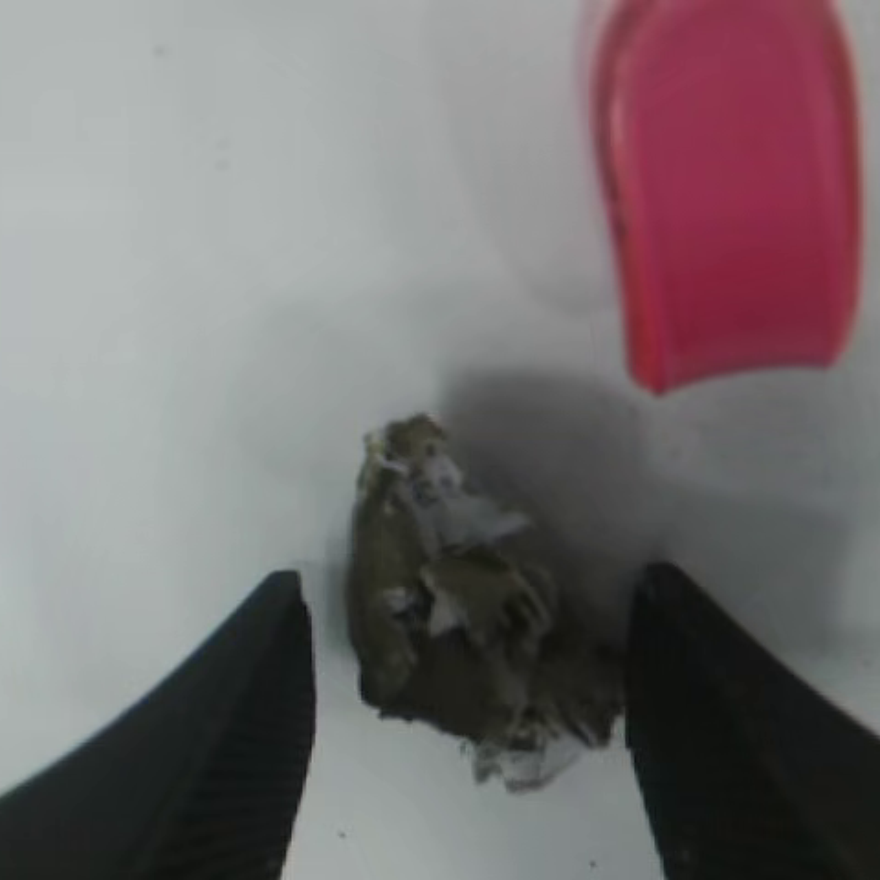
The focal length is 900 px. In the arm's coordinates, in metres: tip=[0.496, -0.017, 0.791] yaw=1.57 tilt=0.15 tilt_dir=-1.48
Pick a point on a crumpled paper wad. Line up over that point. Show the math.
Crumpled paper wad: at (462, 626)
Spot straight below the gripper: (465, 593)
Offset right in the image ≈ 0.002 m
Offset up in the image ≈ 0.008 m (as if seen from straight overhead; perspective puts the point's pixel below the landing spot)
Image right, in the arm's axes = (cos(yaw), sin(yaw)) = (cos(1.57), sin(1.57)) = (0.001, 1.000)
Image up, in the arm's axes = (-sin(yaw), cos(yaw)) = (-1.000, 0.001)
Move = offset right × image right + offset up × image up = 0.002 × (0.001, 1.000) + 0.008 × (-1.000, 0.001) = (-0.008, 0.002) m
Goal = tip + move = (0.496, -0.017) + (-0.008, 0.002) = (0.488, -0.015) m
Distance to move = √((-0.008)² + 0.002²) = 0.008 m
Lined up already (within 0.02 m)? 0.008 < 0.02, so yes
